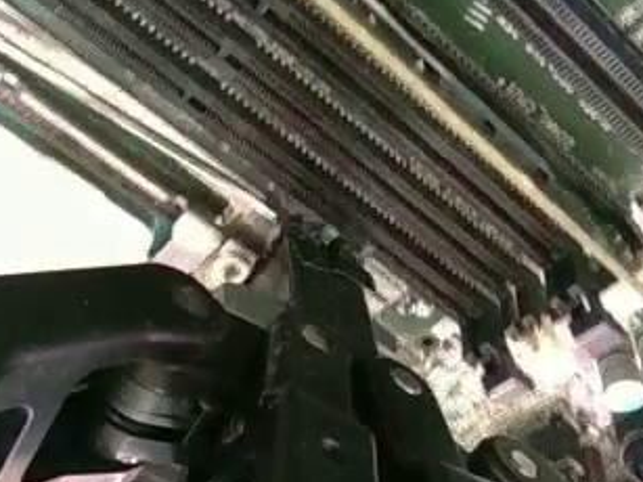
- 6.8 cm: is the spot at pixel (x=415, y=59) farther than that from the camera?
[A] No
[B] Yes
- B
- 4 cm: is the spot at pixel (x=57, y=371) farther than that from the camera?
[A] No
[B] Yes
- B
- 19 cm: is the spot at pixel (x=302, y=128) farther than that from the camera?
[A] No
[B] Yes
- A
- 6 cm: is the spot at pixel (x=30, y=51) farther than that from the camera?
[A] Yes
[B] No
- A
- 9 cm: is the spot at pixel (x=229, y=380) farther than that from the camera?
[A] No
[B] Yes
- B
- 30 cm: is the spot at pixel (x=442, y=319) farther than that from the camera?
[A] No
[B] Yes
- A
